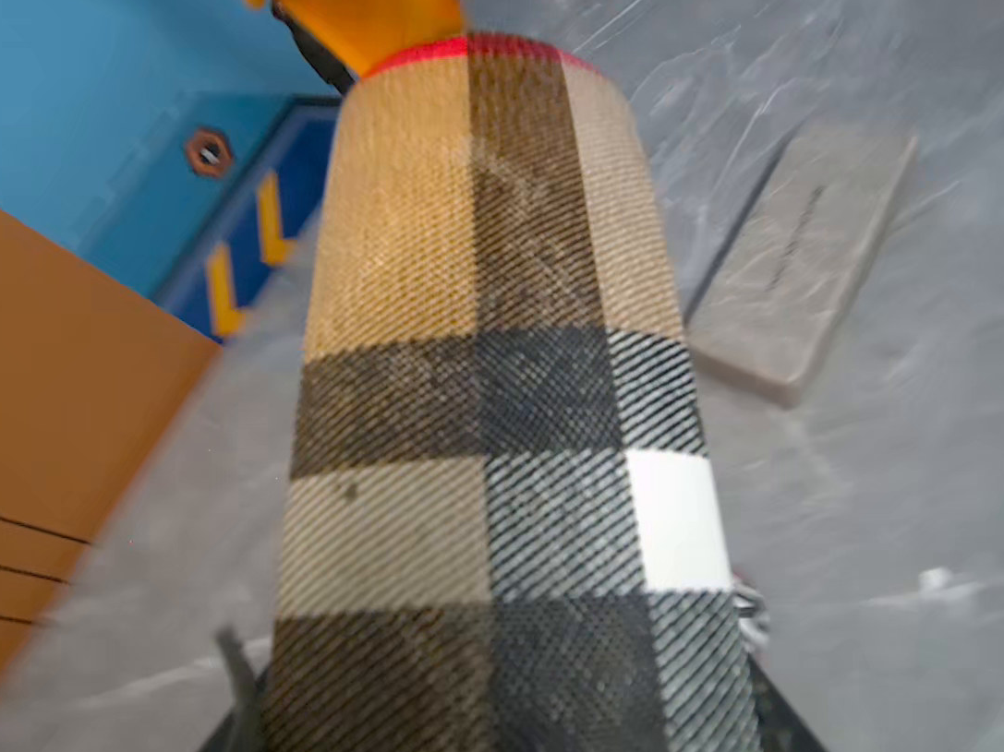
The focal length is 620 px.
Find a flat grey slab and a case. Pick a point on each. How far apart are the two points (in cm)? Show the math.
Flat grey slab: at (806, 251), depth ≈ 36.6 cm
Case: at (491, 406), depth ≈ 7.2 cm
Offset across the image ≈ 18.1 cm
Depth offset = 36.6 - 7.2 = 29.4 cm
Total distance = √(offset across the image² + depth offset²) = √(18.1² + 29.4²) = 34.5 cm
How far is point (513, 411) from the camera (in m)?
0.072
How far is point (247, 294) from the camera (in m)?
0.620
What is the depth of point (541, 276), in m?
0.082
